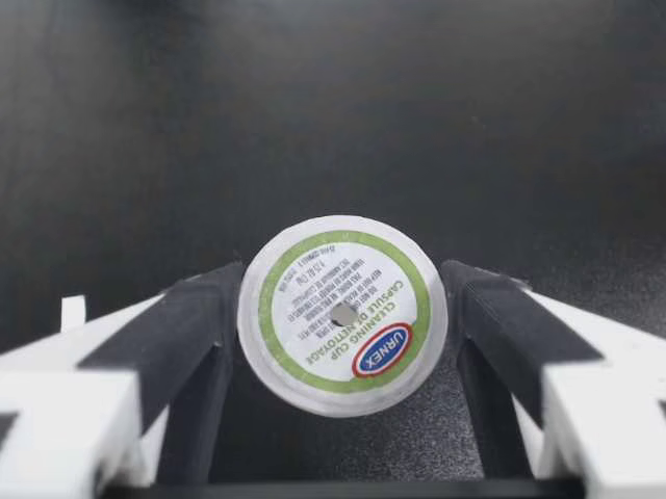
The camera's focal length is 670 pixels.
deeper object, point (212, 142) vs point (413, 475): point (212, 142)
lens-to-point (456, 124) distance: 30 centimeters
point (81, 303) observed depth: 25 centimeters
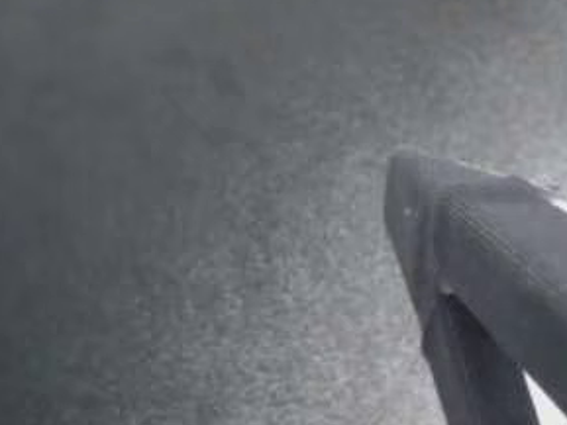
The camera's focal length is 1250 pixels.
lens-to-point (120, 345) distance: 29 centimeters
point (103, 49) observed depth: 31 centimeters
